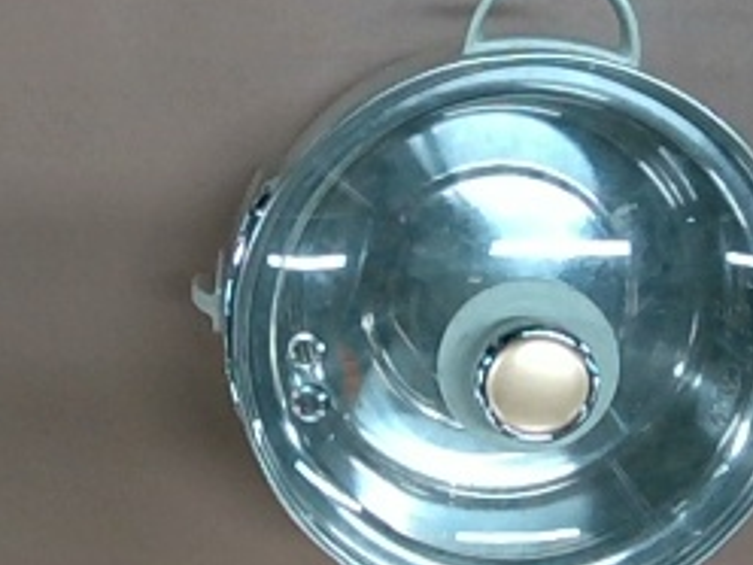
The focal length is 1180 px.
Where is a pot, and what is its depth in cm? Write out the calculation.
Location: (508, 305)
Edge pixels: (292, 517), (745, 150)
Apparent span = sqrt((745 - 292)**2 + (517 - 150)**2) = 583 px
True span ~ 23.9 cm
Depth = focal length * true span / apparent span = 1180 * 23.9 / 583 = 48.4 cm
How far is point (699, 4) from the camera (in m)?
0.587
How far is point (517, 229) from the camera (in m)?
0.576
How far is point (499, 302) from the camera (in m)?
0.450
